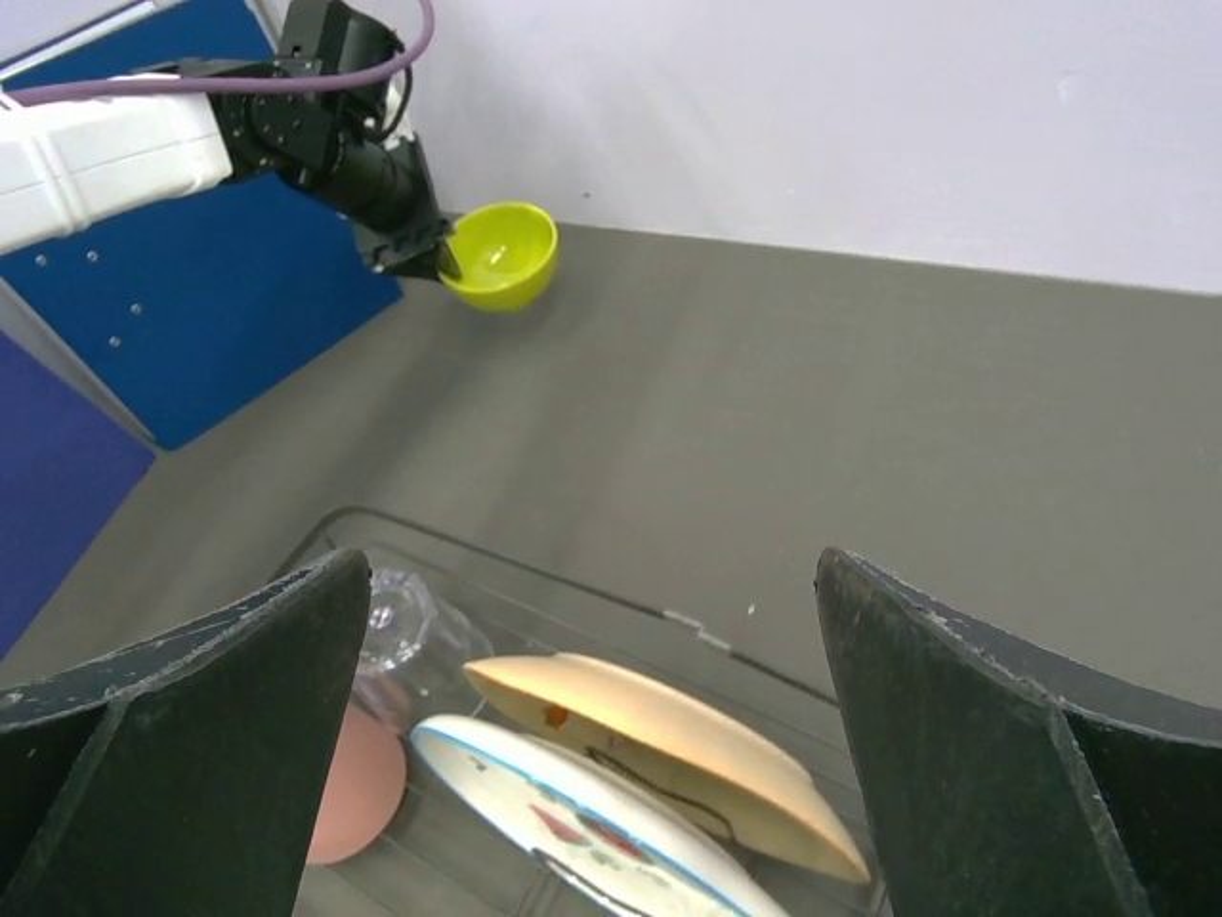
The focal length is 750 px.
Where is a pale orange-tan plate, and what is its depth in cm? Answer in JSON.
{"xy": [646, 730], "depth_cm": 26.9}
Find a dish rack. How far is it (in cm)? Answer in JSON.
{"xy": [440, 860], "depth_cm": 44.5}
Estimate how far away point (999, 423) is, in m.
0.57
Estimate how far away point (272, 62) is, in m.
0.47
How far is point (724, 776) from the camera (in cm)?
25.7
